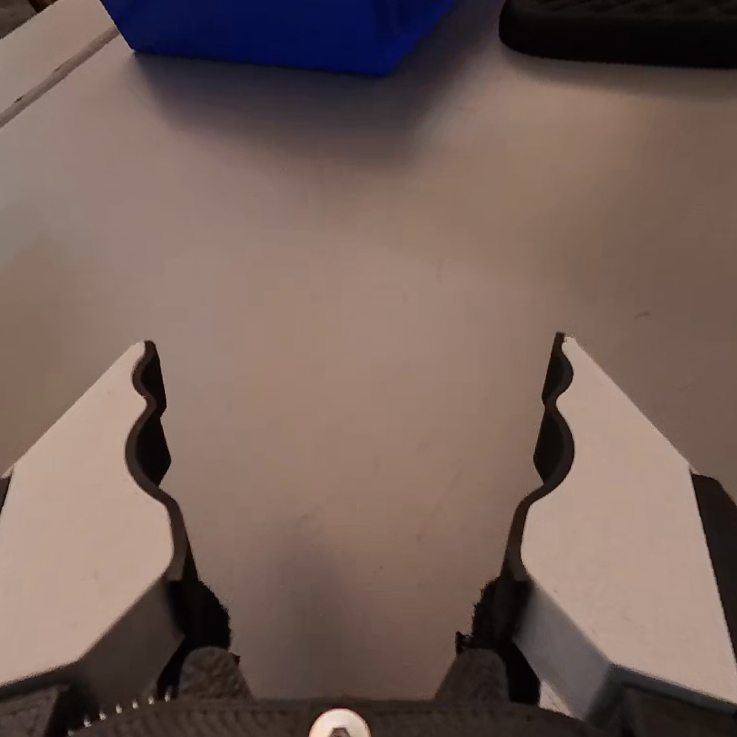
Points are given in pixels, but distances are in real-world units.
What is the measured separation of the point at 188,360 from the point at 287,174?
13.2cm

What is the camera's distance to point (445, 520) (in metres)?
0.17

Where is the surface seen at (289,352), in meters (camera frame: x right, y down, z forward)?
(-0.035, -0.006, 0.225)

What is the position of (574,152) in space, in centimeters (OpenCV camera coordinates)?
(10.0, -10.5, 26.1)

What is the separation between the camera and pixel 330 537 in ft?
0.57

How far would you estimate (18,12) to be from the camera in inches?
121.27

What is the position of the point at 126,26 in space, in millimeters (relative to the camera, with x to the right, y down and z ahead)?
(-200, -280, 433)

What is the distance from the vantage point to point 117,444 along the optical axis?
9.1 cm

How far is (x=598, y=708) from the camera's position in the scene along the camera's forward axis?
6.2 centimetres

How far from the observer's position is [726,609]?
6.6 centimetres

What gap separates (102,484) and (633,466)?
0.09 metres

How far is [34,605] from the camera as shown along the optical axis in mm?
65

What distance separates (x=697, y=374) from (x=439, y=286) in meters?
0.10

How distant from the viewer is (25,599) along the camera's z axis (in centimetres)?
6.6

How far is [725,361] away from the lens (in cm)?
18.3
